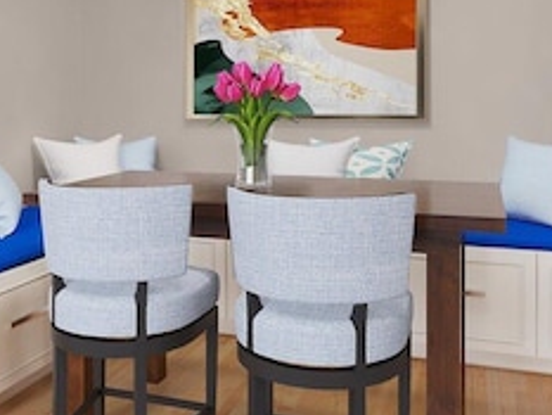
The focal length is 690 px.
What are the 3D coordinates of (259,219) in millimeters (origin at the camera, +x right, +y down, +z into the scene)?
(-47, 21, 1829)

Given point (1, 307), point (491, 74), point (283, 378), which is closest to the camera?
point (283, 378)

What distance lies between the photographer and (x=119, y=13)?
4391 mm

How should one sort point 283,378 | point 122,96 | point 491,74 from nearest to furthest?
point 283,378, point 491,74, point 122,96

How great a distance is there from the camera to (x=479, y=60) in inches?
148

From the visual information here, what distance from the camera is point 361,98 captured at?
3.96m

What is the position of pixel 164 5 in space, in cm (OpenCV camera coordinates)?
(-72, -131, 428)

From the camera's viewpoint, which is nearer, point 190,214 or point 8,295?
point 190,214

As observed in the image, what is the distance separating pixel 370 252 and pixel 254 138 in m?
0.74

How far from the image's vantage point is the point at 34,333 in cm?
311

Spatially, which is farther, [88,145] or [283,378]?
[88,145]

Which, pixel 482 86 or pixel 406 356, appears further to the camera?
pixel 482 86

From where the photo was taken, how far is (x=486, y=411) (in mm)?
3025

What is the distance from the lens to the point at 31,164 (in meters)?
4.09

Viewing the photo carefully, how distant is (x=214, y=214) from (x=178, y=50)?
2324 millimetres

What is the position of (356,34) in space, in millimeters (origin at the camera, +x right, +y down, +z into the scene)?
(462, -1011, 3916)

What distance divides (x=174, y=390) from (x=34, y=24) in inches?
89.8

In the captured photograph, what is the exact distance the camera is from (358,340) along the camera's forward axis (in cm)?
188

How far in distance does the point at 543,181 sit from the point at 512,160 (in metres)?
0.21

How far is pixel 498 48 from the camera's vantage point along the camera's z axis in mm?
3736

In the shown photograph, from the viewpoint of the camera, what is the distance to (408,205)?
1830mm

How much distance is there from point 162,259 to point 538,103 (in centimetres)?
255

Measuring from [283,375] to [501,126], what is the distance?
94.0 inches
